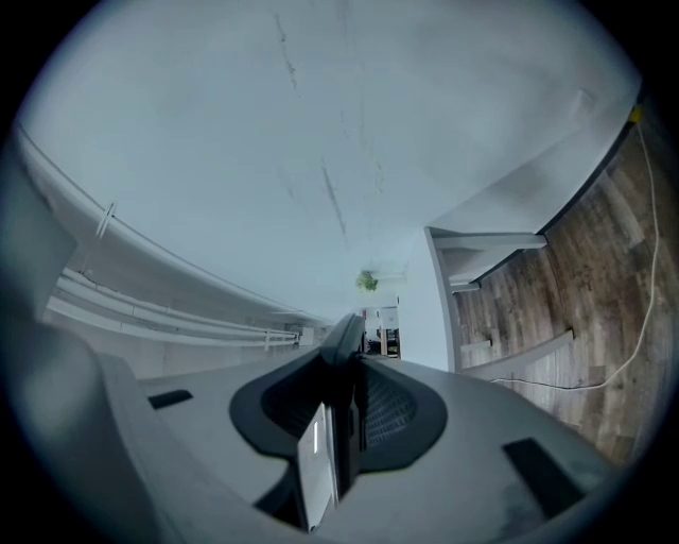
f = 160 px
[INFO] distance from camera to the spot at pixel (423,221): 0.559 meters
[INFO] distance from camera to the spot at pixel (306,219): 0.563 meters
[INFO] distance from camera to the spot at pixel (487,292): 1.088 meters
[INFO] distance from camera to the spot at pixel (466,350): 1.022 meters
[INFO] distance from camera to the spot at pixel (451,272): 0.977 meters
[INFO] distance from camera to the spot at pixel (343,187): 0.435 meters
